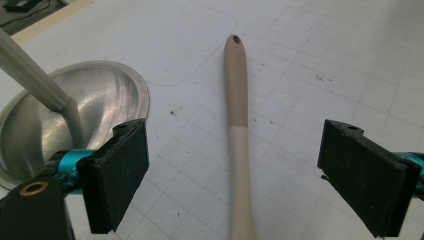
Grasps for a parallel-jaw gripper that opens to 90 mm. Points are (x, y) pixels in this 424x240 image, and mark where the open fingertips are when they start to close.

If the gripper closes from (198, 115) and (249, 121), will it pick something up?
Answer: No

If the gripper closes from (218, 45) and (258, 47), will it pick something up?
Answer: No

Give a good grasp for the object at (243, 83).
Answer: [[213, 87], [259, 86]]

